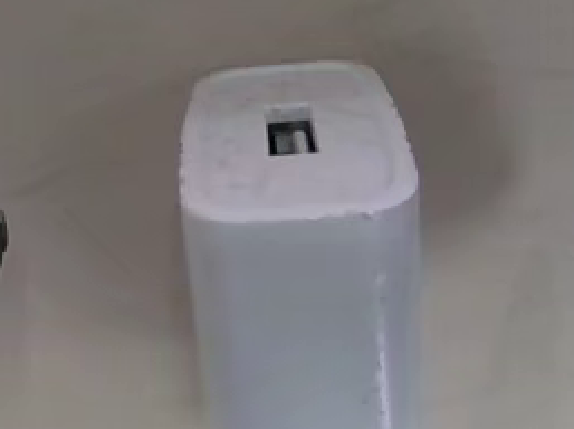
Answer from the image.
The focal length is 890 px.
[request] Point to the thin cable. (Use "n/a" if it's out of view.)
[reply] n/a
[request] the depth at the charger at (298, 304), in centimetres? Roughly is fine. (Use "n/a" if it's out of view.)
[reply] 9 centimetres.
